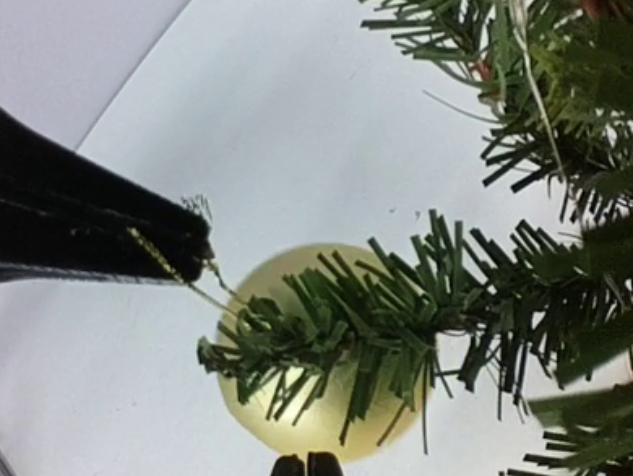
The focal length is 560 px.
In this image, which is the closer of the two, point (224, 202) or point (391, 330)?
point (391, 330)

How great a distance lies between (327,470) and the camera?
87 millimetres

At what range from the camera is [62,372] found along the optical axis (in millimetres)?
411

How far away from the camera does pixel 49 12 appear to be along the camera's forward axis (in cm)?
44.3

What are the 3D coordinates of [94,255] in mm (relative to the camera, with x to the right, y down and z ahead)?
(-32, 3, 76)

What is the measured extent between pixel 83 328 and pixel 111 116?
22.0cm

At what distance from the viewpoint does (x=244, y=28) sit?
1.623 ft

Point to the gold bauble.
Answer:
(317,428)

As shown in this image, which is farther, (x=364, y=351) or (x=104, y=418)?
(x=104, y=418)

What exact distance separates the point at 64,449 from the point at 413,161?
0.335m

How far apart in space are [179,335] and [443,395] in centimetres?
18.7

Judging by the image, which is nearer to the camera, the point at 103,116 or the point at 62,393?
the point at 62,393

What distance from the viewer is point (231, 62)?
479 millimetres

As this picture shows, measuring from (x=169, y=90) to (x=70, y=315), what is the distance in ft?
0.739

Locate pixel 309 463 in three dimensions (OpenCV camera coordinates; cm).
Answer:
(-0.1, 3.8, 9.0)

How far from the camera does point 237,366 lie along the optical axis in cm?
8.9

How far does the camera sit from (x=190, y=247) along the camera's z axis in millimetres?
87

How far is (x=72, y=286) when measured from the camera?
0.447 m
